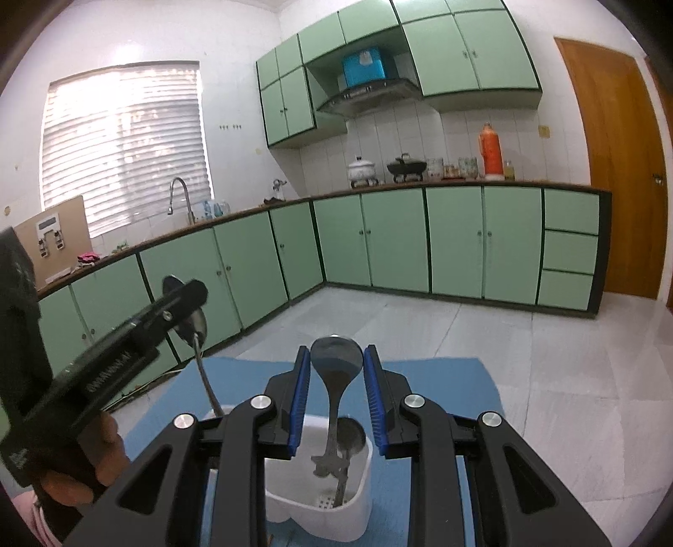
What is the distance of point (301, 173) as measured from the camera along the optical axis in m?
2.57

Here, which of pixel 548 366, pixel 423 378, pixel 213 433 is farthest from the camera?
pixel 548 366

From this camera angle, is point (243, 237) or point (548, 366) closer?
point (548, 366)

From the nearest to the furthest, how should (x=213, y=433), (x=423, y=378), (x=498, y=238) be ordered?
(x=213, y=433) → (x=423, y=378) → (x=498, y=238)

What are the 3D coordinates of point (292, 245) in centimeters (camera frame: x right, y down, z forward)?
(-32.8, -31.1, 191.3)

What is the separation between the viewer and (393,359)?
119.9cm

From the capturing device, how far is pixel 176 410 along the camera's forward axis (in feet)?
1.16

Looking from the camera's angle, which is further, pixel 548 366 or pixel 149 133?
pixel 149 133

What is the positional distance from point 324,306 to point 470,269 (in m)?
1.05

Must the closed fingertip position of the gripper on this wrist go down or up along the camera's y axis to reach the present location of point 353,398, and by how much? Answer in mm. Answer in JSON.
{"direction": "down", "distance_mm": 128}

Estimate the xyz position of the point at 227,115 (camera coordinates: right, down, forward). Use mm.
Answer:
(-974, -1540, 1786)

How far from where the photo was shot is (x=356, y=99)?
1526 mm

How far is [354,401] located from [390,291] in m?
1.63

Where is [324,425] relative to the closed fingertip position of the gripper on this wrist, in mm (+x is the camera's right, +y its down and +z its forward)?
(-11, 71, 53)

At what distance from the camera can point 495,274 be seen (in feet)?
4.41

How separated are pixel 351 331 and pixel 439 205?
0.93 metres

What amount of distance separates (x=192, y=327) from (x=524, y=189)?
5.014ft

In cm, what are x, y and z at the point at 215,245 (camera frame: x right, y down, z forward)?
(-71.3, -24.6, 139.3)

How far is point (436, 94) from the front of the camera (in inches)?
46.65

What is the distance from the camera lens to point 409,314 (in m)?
1.58

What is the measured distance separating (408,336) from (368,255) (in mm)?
742

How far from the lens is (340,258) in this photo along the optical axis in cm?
205.4

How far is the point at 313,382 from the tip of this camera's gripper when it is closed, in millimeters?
306

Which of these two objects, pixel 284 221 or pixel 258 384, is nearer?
pixel 258 384

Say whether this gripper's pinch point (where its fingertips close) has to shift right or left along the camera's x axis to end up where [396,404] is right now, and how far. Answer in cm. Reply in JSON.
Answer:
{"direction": "right", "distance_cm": 1.9}

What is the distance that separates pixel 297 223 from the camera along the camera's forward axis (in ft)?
6.33

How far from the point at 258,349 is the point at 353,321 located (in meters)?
0.62
